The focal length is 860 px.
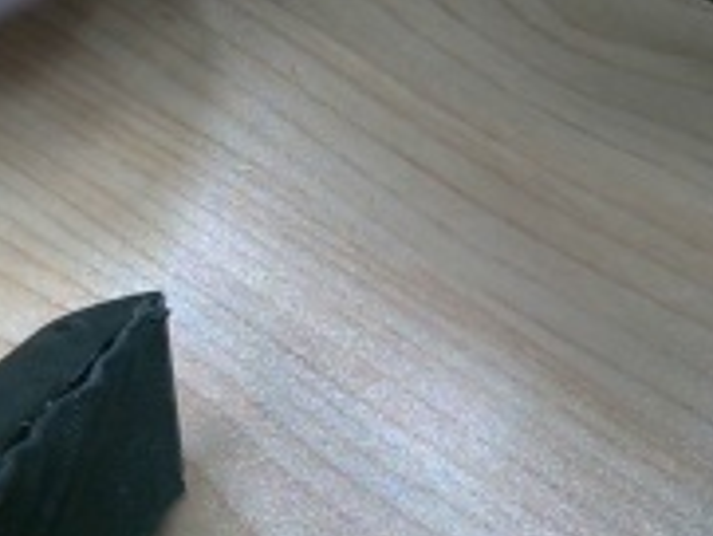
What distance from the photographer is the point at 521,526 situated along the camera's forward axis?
0.309ft

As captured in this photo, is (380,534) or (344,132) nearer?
(380,534)

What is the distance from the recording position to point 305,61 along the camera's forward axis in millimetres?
132

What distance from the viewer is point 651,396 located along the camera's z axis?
99 millimetres

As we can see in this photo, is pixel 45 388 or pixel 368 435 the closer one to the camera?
pixel 45 388

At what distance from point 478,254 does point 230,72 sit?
0.160ft

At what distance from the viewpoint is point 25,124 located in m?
0.132

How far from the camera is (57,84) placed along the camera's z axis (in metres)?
0.135

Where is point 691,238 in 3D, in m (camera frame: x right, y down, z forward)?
(0.044, -0.004, 0.109)

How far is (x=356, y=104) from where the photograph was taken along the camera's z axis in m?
0.127

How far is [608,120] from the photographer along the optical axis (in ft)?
0.392

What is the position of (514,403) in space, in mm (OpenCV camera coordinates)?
(19, 16, 101)

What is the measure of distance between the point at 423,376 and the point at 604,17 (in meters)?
0.065

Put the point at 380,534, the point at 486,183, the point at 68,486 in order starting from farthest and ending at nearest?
the point at 486,183 → the point at 380,534 → the point at 68,486

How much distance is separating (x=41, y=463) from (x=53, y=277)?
5.6 cm

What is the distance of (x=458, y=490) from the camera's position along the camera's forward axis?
0.097m

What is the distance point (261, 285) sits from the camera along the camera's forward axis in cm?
11.4

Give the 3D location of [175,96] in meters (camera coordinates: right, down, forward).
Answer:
(-0.026, -0.025, 0.131)

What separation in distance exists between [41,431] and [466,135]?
0.074 metres

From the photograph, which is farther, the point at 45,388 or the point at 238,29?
the point at 238,29

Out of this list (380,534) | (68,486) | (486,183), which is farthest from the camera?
(486,183)

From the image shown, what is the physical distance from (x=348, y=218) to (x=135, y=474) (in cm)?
4.8
